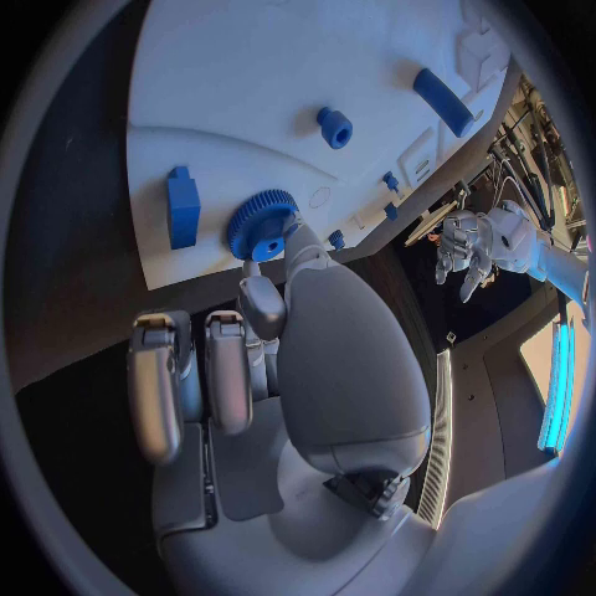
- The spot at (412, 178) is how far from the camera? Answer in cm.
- Approximately 17.8 centimeters
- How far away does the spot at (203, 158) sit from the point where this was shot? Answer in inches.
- Approximately 2.4 inches
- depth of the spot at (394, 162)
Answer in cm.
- Approximately 14.2 centimeters
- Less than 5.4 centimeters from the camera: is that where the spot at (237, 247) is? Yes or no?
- No
